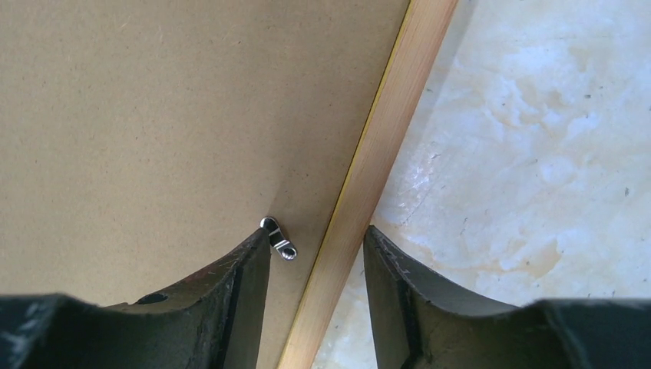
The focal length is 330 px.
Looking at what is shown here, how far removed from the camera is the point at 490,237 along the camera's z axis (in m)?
0.16

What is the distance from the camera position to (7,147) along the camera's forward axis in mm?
147

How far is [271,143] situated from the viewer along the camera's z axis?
0.472 feet

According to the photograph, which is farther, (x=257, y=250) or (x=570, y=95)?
(x=570, y=95)

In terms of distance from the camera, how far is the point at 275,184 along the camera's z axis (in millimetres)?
149

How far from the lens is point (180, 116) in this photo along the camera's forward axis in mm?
141

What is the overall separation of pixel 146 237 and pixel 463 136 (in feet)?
0.51

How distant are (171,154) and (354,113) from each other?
0.08 meters

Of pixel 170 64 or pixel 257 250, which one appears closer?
pixel 257 250

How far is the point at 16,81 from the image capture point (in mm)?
139

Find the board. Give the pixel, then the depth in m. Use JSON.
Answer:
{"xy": [169, 116], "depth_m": 0.141}

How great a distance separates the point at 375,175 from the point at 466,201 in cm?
4.5

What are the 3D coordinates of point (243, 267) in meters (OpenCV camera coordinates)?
(-0.024, 0.023, 0.096)

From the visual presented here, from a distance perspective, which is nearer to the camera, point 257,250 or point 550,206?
point 257,250

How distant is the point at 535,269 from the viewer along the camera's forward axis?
160mm

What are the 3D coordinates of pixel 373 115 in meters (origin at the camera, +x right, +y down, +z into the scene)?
(0.020, -0.029, 0.138)

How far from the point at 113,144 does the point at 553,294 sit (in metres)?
0.22

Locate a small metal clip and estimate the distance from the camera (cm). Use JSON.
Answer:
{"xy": [280, 240], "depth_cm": 15.5}

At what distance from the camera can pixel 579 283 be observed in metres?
0.16
